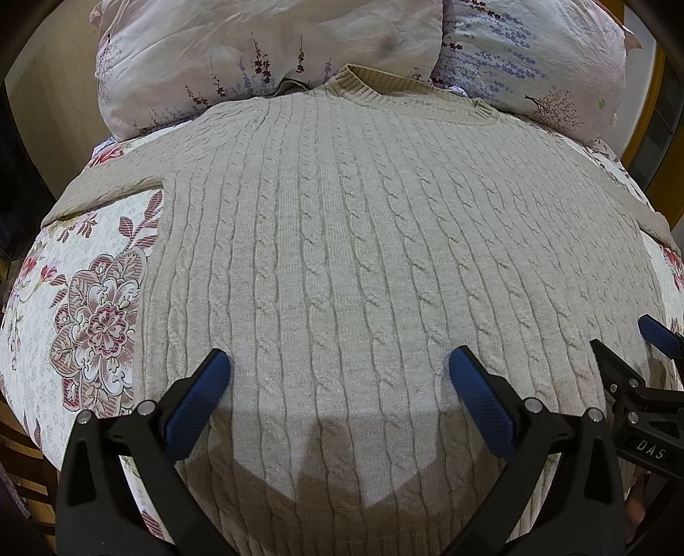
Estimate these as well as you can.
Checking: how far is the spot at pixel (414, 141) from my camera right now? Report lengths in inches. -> Its depth is about 8.8 in.
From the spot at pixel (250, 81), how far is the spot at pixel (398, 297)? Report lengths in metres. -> I'd say 0.341 m.
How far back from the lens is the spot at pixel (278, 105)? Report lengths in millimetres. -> About 264 mm.
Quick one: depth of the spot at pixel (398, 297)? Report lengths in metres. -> About 0.137 m from the camera.
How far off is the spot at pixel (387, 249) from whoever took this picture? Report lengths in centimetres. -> About 15.3 cm from the camera.
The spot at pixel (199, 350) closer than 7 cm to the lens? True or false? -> false
